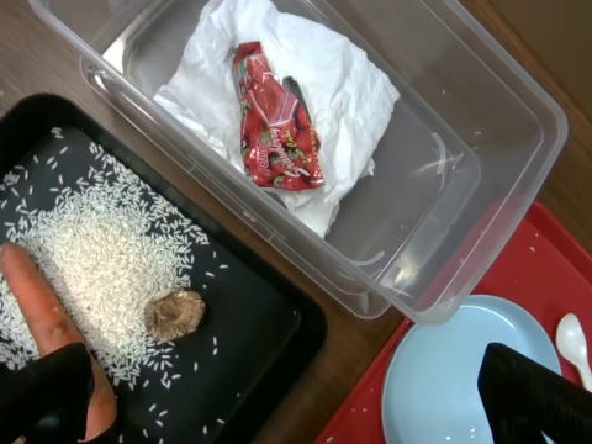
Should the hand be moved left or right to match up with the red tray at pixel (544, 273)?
Right, judging by the image.
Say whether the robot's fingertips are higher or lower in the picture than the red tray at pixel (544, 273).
The robot's fingertips are lower in the picture.
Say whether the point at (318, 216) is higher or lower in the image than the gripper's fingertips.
The point at (318, 216) is higher in the image.
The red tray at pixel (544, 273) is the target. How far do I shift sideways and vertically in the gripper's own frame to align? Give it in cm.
The sideways and vertical offset from the gripper's axis to the red tray at pixel (544, 273) is 25.4cm to the right and 14.7cm down.
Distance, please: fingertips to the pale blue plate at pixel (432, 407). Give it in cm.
Around 32.3cm to the pale blue plate at pixel (432, 407).
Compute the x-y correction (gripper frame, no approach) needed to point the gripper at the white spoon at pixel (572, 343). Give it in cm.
The in-plane displacement from the gripper axis to the white spoon at pixel (572, 343) amounts to 27.8cm to the right and 20.5cm down.
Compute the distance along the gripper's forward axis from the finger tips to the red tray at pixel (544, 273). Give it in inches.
Looks like 10.4in.
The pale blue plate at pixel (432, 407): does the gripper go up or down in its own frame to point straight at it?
In gripper coordinates, pointing straight at the pale blue plate at pixel (432, 407) requires the gripper to move down.
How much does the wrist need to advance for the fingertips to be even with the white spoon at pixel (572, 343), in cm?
Close to 22.7cm.
